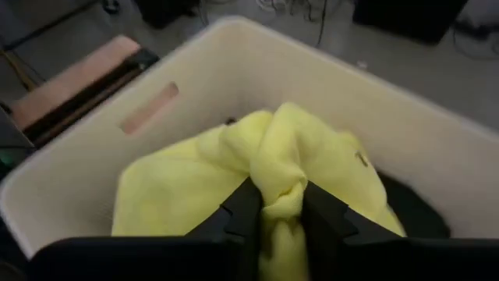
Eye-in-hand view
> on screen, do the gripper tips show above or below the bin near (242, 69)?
below
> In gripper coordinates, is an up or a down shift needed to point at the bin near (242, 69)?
up
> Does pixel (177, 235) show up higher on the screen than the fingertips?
no
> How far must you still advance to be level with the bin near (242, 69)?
263 millimeters
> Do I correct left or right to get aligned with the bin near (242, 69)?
left
